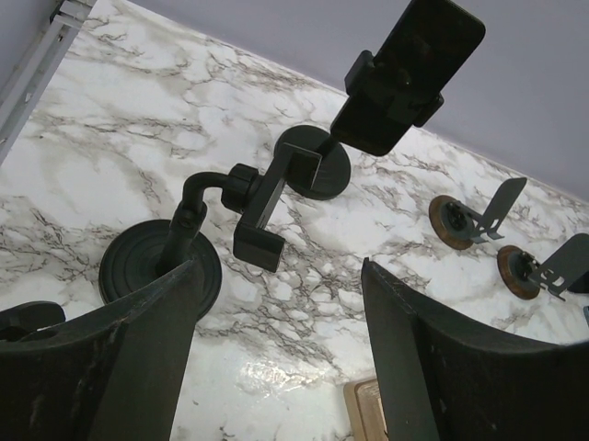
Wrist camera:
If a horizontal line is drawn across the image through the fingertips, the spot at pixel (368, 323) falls below it.
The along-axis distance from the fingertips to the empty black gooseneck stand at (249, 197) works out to 2 inches.
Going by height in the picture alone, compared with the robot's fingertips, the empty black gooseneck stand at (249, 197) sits higher.
